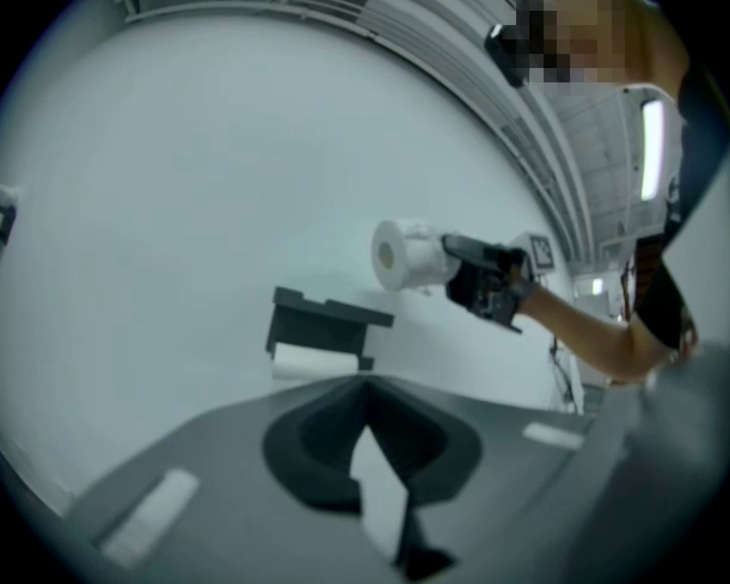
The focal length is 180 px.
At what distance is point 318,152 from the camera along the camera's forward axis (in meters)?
0.336

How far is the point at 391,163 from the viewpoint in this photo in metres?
0.425

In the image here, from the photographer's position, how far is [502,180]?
80.8cm

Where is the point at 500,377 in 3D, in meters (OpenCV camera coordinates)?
(0.510, 0.331, 0.555)

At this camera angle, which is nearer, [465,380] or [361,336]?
[361,336]

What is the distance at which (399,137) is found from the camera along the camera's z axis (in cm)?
45.9

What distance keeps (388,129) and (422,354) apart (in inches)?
25.96

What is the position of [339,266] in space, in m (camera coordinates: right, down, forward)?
(-0.047, -0.047, 0.333)

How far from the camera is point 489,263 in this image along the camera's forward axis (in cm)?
21.0

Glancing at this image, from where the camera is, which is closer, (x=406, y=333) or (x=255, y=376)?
(x=255, y=376)

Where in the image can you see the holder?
[320, 329]

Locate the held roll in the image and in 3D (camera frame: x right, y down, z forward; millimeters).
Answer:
[403,257], at (48, -44, 223)

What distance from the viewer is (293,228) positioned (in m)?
0.301

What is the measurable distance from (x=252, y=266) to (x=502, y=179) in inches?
51.38

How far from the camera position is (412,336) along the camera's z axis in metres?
0.390

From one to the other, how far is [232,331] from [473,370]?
2.019 feet

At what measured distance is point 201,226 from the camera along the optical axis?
23.1cm

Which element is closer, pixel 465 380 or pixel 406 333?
pixel 406 333

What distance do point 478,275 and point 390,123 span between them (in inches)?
22.66
